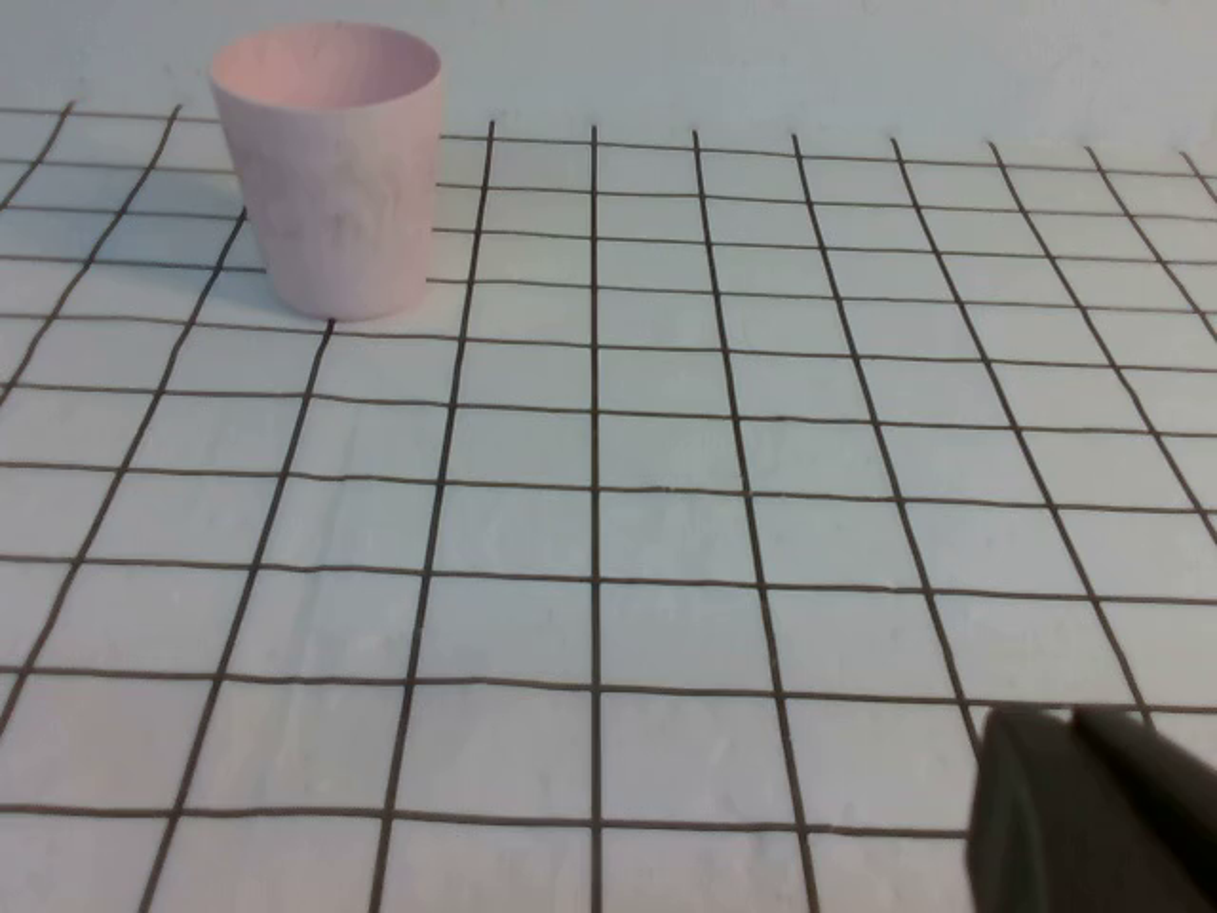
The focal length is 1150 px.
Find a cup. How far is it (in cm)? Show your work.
Position in the image: (328, 170)
Edges: (236, 172), (436, 172)
Span in pixels = 436 − 236 = 200 px
True span ≈ 6.0 cm
Distance from the camera = focal length × true span / span in pixels = 1150 × 6.0 / 200 = 34.5 cm
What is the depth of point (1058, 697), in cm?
28.5
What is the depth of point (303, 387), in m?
0.353
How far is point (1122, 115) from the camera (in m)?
0.483
